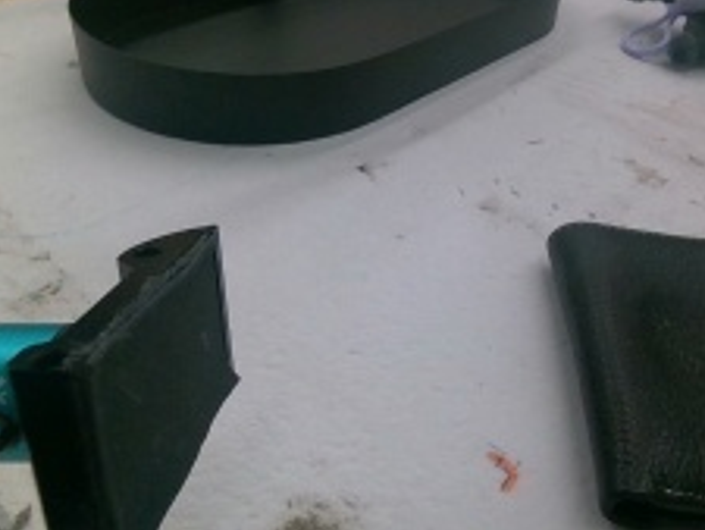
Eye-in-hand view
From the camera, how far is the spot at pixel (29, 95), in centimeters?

30 centimeters.

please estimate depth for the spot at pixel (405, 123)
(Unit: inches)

12 inches.

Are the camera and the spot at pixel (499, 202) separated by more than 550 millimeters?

No.

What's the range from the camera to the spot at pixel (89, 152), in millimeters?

269 millimeters.

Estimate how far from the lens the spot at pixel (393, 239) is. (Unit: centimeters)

23 centimeters.

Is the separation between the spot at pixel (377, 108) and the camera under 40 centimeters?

Yes.

